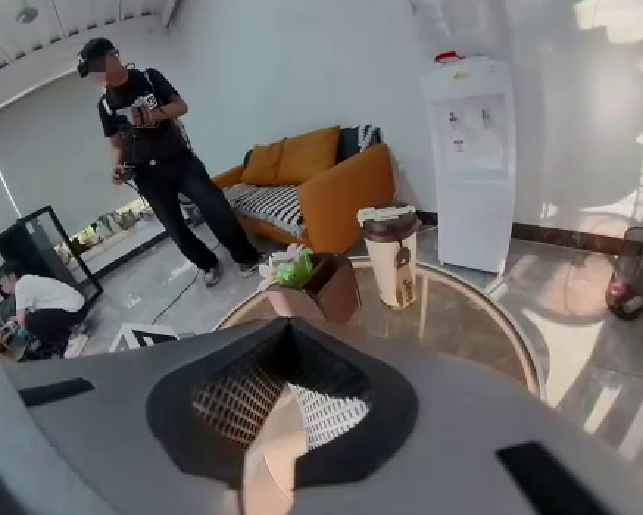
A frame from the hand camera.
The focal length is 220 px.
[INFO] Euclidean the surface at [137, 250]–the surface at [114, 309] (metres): 1.07
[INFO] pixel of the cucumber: no cucumber visible
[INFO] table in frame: yes
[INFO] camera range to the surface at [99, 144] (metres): 1.64
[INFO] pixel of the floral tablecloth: not in this picture
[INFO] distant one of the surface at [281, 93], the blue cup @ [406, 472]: not in this picture
